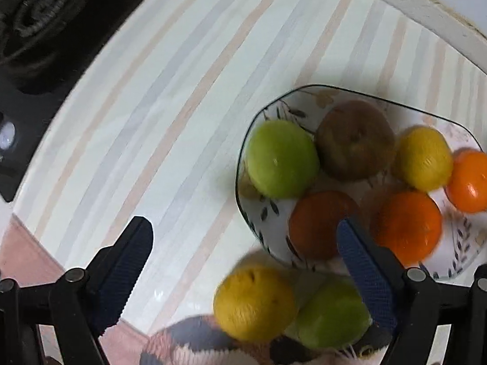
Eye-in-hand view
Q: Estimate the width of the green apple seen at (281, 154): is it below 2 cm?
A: no
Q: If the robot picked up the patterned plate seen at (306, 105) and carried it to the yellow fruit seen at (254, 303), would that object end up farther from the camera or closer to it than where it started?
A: closer
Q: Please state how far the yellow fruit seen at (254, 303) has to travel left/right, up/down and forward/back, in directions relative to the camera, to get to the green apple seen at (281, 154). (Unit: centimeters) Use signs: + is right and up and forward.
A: (1.8, 9.9, 2.2)
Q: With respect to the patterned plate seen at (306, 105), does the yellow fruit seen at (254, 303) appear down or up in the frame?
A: down
